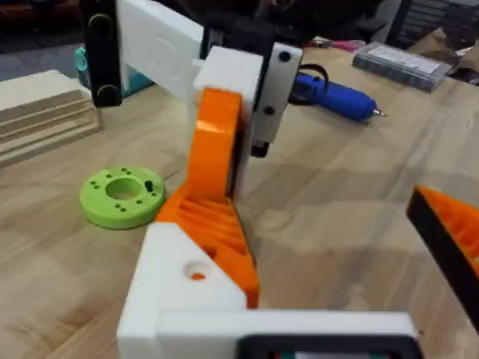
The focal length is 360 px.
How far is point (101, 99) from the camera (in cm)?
33.8
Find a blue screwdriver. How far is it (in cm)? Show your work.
Position in the image: (341, 99)
Endpoints: (335, 111), (344, 86)
Size in pixels = √((344 − 335)² + (111 − 86)²) = 27 px
Actual size ≈ 4.4 cm
Depth = focal length × actual size / size in pixels = 360 × 4.4 / 27 = 58.7 cm
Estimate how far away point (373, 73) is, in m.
0.83
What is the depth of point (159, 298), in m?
0.12
